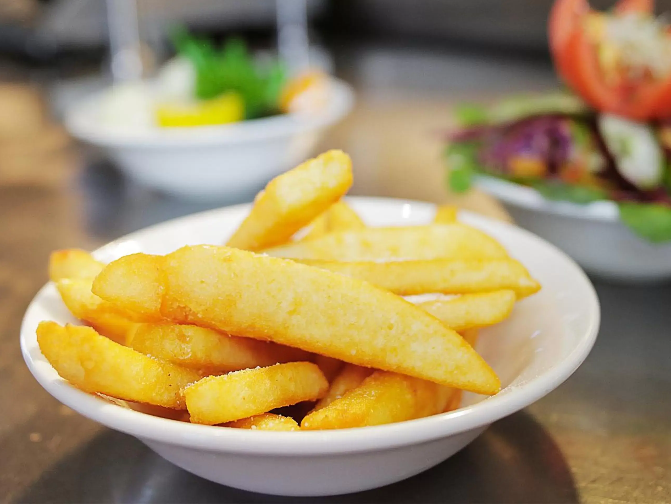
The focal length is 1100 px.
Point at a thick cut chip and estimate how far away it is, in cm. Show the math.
Pixel: (297, 311)
Endpoints: (112, 264), (495, 374)
Size in pixels = √((495 − 112)² + (374 − 264)²) = 398 px
Real size ≈ 10.2 cm
Depth = focal length × real size ÷ size in pixels = 1100 × 10.2 ÷ 398 = 28.2 cm
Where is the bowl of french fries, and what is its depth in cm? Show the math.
Pixel: (311, 332)
Endpoints: (25, 347), (598, 320)
Size in pixels = √((598 − 25)² + (347 − 320)²) = 574 px
Real size ≈ 15.0 cm
Depth = focal length × real size ÷ size in pixels = 1100 × 15.0 ÷ 574 = 28.7 cm
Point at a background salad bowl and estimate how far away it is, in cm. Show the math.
Pixel: (211, 119)
Endpoints: (69, 131), (350, 108)
Size in pixels = √((350 − 69)² + (131 − 108)²) = 282 px
Real size ≈ 16.0 cm
Depth = focal length × real size ÷ size in pixels = 1100 × 16.0 ÷ 282 = 62.4 cm
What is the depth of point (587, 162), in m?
0.487
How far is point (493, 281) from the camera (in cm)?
31.2
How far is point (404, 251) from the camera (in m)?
0.332
